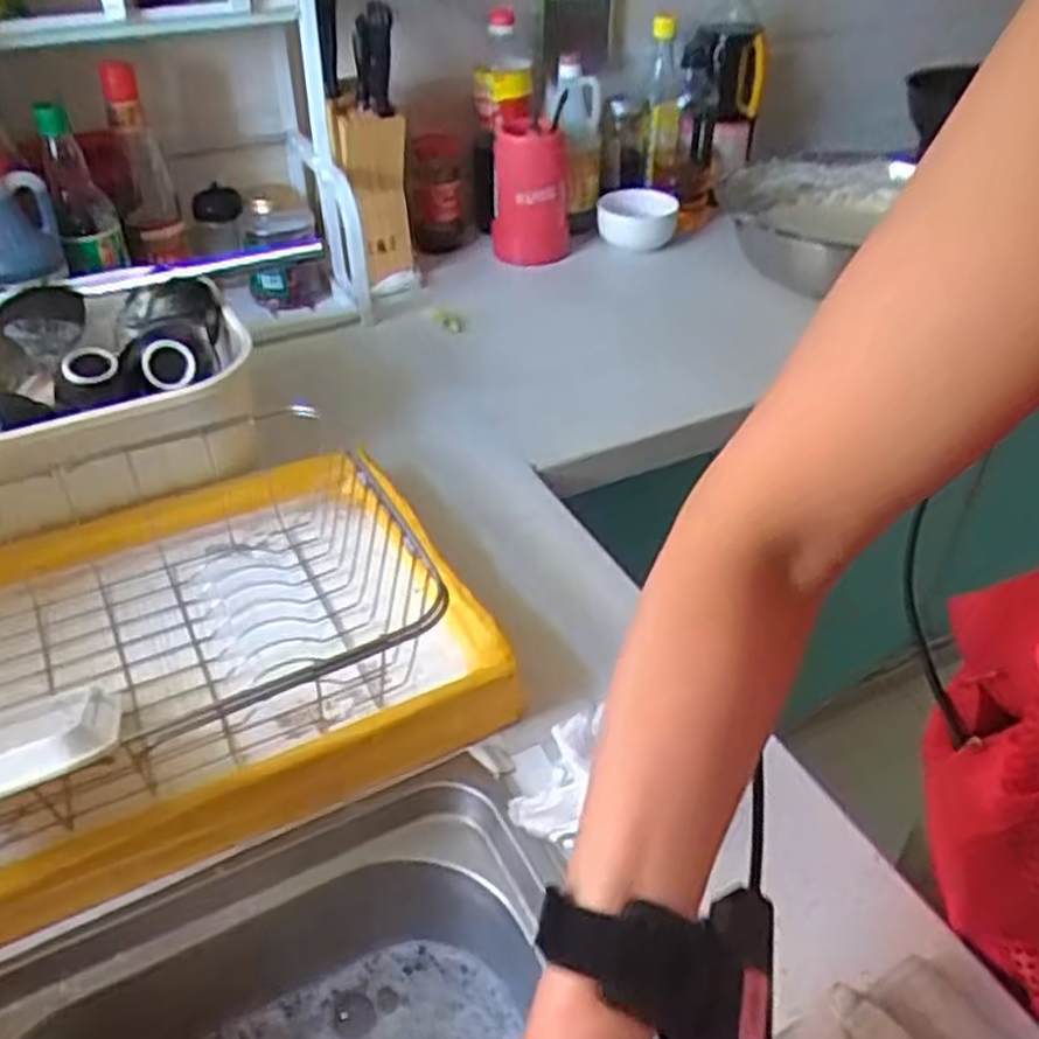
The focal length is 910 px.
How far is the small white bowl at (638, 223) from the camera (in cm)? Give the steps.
Opposite edges: (596, 219), (678, 219)
Actual size ≈ 10.9 cm
Size in the image = 678 - 596 = 82 px
Distance = focal length * actual size / size in the image = 910 * 10.9 / 82 = 121.0 cm
